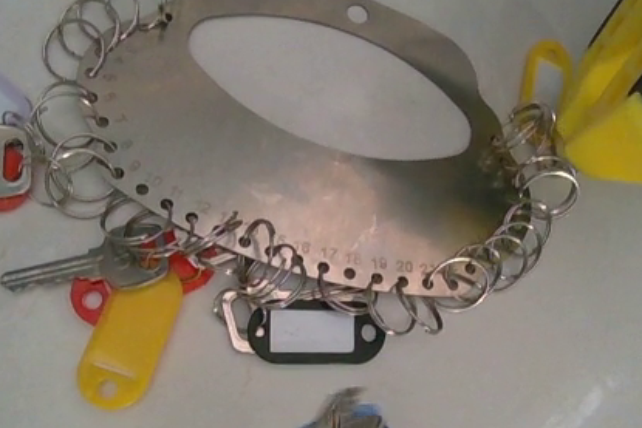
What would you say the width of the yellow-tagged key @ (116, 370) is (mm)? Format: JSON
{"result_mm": 21}
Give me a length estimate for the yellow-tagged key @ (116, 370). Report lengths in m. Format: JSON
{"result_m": 0.041}
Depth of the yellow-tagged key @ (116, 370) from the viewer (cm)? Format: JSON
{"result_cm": 18.7}
